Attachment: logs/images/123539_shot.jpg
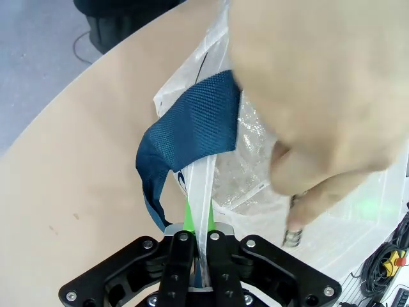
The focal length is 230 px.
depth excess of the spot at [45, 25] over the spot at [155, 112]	69.9 centimetres
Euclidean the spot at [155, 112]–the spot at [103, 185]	15.8 centimetres
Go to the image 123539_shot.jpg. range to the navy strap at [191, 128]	11.4 centimetres
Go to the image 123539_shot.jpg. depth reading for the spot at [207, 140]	11.3 centimetres
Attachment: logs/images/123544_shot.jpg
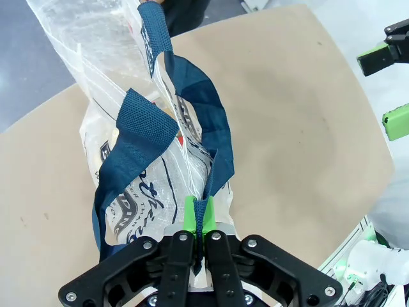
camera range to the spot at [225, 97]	45.5 centimetres
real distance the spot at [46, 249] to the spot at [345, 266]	93.8 centimetres
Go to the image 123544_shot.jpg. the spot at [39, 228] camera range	33.5 centimetres
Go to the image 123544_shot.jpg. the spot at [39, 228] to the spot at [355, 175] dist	74.1 centimetres
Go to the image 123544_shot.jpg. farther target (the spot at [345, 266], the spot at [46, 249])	the spot at [345, 266]
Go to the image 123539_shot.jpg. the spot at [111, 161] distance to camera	37.8 centimetres
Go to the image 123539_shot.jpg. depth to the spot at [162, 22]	43.1 centimetres
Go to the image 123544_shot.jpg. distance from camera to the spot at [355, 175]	52.8 centimetres
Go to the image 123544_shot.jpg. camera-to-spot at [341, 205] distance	50.2 centimetres
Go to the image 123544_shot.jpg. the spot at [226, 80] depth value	46.4 centimetres
